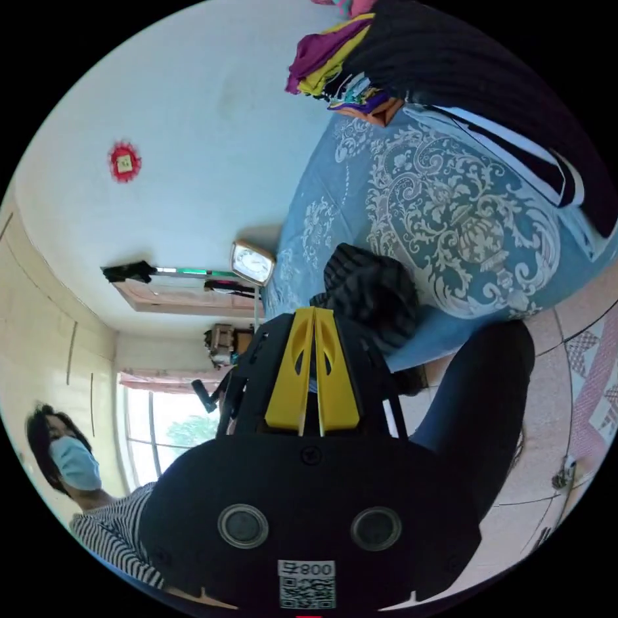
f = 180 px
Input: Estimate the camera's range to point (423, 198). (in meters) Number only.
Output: 0.241
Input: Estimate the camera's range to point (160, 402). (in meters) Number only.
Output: 2.378
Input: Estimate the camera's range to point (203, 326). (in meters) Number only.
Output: 2.464
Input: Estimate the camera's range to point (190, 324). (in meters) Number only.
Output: 2.366
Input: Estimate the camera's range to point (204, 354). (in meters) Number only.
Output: 2.775
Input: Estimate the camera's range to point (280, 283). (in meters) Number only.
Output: 1.112
